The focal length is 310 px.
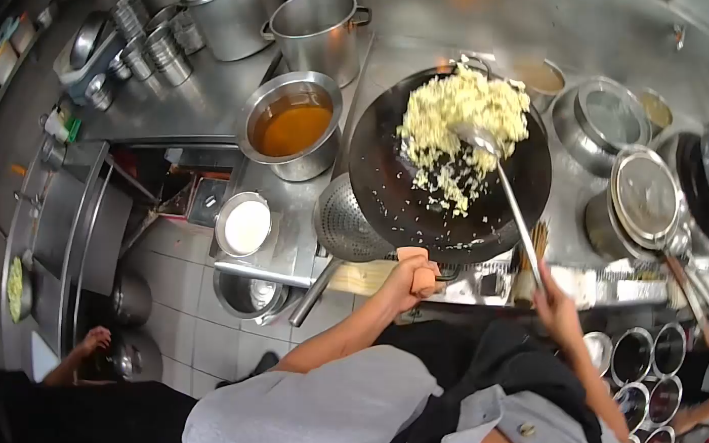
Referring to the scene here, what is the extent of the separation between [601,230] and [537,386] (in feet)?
2.29

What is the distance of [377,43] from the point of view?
3.575 ft

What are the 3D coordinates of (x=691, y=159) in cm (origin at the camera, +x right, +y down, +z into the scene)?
(118.1, -22.1, 60.0)

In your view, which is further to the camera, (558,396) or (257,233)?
(257,233)

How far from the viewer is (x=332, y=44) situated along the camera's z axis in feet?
2.68

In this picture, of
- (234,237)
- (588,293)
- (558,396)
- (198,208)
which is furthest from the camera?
(198,208)

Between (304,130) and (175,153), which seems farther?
(175,153)

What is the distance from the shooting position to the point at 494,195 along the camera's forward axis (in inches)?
26.19

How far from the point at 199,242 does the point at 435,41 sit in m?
1.63

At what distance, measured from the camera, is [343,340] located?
1.537ft

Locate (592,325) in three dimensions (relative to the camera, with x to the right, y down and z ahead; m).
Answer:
(0.775, 0.372, 0.786)

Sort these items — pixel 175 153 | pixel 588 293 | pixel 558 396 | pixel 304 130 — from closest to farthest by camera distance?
pixel 558 396 < pixel 588 293 < pixel 304 130 < pixel 175 153

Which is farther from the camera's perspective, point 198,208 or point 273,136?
point 198,208

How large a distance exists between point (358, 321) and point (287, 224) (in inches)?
16.06

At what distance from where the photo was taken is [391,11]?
1.04 meters

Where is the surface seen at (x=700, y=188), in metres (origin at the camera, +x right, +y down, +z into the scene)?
(1.168, -0.104, 0.561)

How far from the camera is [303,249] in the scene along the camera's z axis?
0.80 m

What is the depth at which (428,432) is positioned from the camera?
16.7cm

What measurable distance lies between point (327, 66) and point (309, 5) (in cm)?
22.1

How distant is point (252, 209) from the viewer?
0.76m

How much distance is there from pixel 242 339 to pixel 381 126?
4.588 ft

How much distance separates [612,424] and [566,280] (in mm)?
397

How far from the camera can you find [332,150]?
0.84 metres
